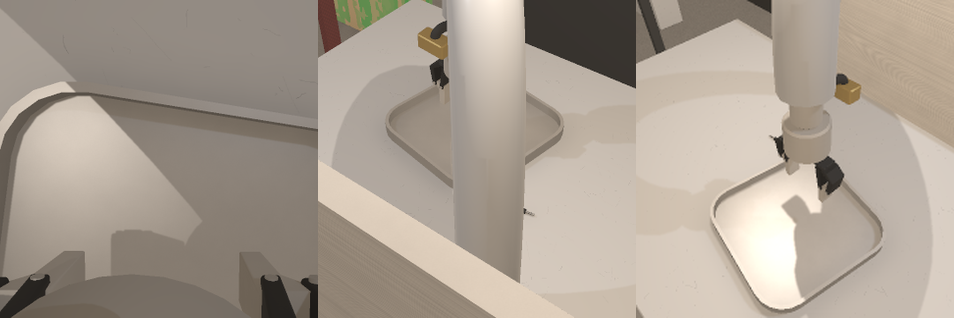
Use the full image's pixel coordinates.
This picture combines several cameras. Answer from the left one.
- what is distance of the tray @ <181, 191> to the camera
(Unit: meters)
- Depth: 0.219 m.
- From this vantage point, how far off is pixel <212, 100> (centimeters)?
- It's roughly 21.8 cm from the lens.
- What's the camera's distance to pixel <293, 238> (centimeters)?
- Approximately 22.0 cm.
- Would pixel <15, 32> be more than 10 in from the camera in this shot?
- No.
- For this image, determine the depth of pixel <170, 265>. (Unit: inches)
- 8.7 in.
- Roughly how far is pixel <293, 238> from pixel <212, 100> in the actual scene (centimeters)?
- It comes to 10.7 cm.
